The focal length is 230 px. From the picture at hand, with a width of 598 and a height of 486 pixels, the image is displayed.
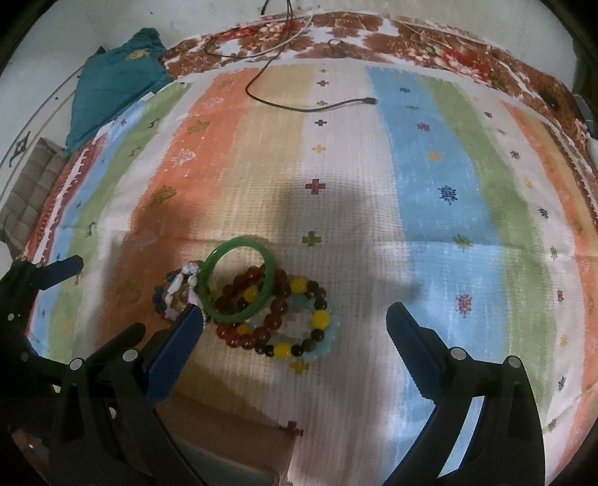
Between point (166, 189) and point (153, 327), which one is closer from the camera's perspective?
point (153, 327)

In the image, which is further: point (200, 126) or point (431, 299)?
point (200, 126)

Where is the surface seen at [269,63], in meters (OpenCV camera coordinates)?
(-0.063, -0.390, 0.380)

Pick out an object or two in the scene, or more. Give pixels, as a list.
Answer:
- thin black cable [306,110]
- smooth green jade-like bangle [237,283]
- dark red round-bead bracelet [261,329]

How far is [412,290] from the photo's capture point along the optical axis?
168 millimetres

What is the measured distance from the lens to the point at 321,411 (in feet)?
0.465

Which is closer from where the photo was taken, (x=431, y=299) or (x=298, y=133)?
(x=431, y=299)

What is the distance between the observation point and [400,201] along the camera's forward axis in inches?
8.06

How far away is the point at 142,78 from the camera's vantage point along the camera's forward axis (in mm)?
412

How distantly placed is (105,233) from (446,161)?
454mm

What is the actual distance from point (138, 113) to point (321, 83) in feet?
1.379

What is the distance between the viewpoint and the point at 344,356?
158 millimetres

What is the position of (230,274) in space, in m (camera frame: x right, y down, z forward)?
(-0.061, 0.027, 0.199)

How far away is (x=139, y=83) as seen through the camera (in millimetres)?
410

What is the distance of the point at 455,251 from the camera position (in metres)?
0.175

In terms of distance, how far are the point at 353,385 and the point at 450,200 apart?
0.199 m

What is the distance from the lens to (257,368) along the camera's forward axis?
0.163m

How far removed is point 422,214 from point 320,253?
0.106 metres
